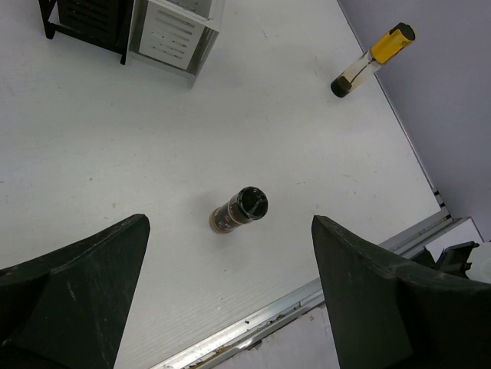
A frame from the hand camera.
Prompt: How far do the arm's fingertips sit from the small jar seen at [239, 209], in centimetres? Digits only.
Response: 20.0

